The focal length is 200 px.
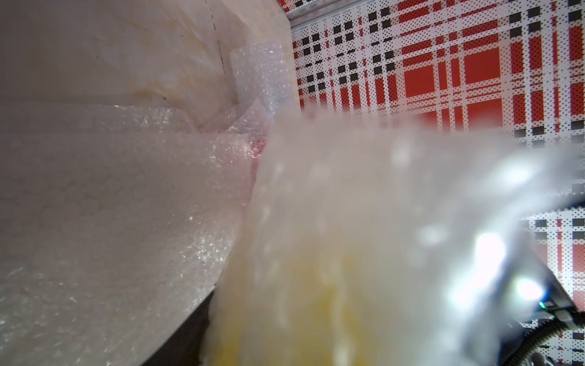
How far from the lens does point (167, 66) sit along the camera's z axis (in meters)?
0.20

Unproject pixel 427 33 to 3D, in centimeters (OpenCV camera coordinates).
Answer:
(35.0, -36.6, 54.4)

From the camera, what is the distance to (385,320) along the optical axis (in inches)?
3.16

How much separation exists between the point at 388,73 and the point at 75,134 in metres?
0.66

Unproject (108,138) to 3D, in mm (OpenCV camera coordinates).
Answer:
(-140, -30, 153)

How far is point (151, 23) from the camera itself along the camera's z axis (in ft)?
0.63

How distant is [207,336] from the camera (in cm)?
6.7

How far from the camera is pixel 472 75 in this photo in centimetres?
52.3

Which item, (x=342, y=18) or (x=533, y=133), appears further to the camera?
(x=342, y=18)

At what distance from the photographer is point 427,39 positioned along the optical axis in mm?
545

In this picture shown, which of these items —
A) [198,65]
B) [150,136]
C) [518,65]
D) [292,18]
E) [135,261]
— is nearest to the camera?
[135,261]

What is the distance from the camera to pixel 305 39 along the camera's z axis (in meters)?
0.65

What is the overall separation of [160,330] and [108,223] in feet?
0.32

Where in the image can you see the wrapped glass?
(316,301)

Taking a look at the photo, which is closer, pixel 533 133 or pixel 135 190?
pixel 135 190

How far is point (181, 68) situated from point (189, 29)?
54 millimetres

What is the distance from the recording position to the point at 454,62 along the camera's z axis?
53.2 cm

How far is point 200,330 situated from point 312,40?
0.74m
